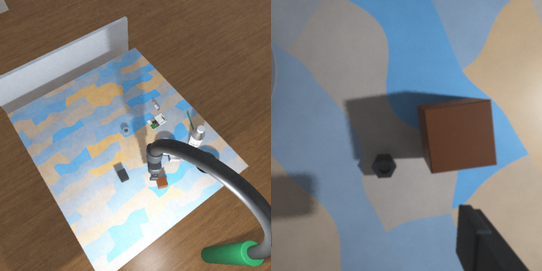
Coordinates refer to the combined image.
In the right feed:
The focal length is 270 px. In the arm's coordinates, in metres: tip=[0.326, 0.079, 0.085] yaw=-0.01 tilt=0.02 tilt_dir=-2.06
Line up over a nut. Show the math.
Nut: at (384, 172)
Where the gripper would land: (372, 180)
Error right in the image ≈ 0.010 m
Error up in the image ≈ 0.008 m
Image right, in the arm's axes = (cos(yaw), sin(yaw)) = (cos(-0.01), sin(-0.01)) = (1.000, -0.010)
Image up, in the arm's axes = (-sin(yaw), cos(yaw)) = (0.010, 1.000)
Move = error right × image right + error up × image up = 0.010 × (1.000, -0.010) + 0.008 × (0.010, 1.000) = (0.010, 0.008) m
Target = tip + move = (0.326, 0.079) + (0.010, 0.008) = (0.336, 0.087) m
Length of the move = √(0.010² + 0.008²) = 0.013 m
Lined up already (within 0.02 m)? 0.013 < 0.02, so yes
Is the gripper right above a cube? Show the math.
Cube: at (457, 134)
Where the gripper would land: (372, 180)
Error right in the image ≈ 0.053 m
Error up in the image ≈ 0.045 m
Image right, in the arm's axes = (cos(yaw), sin(yaw)) = (cos(-0.01), sin(-0.01)) = (1.000, -0.010)
Image up, in the arm's axes = (-sin(yaw), cos(yaw)) = (0.010, 1.000)
Move = error right × image right + error up × image up = 0.053 × (1.000, -0.010) + 0.045 × (0.010, 1.000) = (0.053, 0.044) m
Target = tip + move = (0.326, 0.079) + (0.053, 0.044) = (0.379, 0.123) m
Length of the move = √(0.053² + 0.044²) = 0.069 m
Lined up (within 0.02 m)? 0.069 ≥ 0.02, so no
